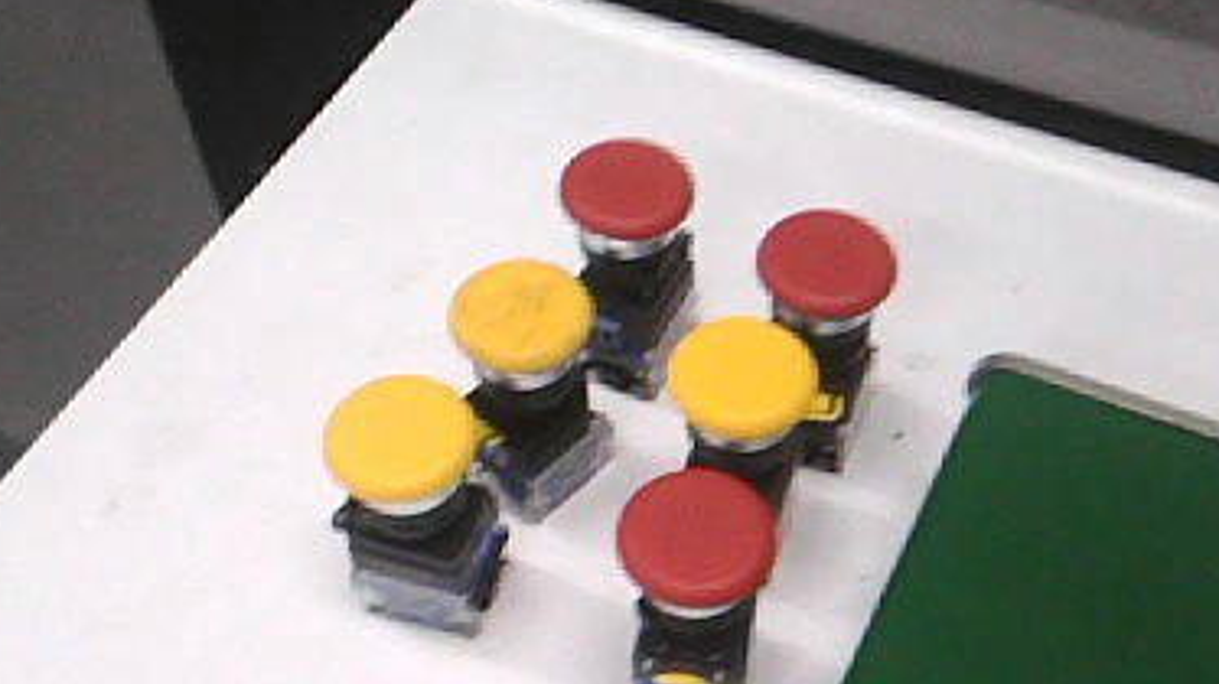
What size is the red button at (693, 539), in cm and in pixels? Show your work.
Actual size ≈ 3.7 cm
Edge pixels: (617, 539), (777, 539)
Apparent size = 777 − 617 = 160 px
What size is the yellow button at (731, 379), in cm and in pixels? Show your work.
Actual size ≈ 3.7 cm
Edge pixels: (673, 379), (819, 379)
Apparent size = 819 − 673 = 146 px
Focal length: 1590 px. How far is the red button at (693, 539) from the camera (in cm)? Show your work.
Depth = focal length × actual size ÷ apparent size = 1590 × 3.7 ÷ 160 = 36.8 cm
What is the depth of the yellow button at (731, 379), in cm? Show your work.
Depth = focal length × actual size ÷ apparent size = 1590 × 3.7 ÷ 146 = 40.3 cm
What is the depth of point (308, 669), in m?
0.436
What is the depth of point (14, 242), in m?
1.026
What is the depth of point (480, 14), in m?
0.593
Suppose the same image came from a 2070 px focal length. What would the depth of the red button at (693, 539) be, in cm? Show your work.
Depth = focal length × actual size ÷ apparent size = 2070 × 3.7 ÷ 160 = 47.9 cm
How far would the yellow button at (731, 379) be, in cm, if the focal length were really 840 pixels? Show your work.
Depth = focal length × actual size ÷ apparent size = 840 × 3.7 ÷ 146 = 21.3 cm
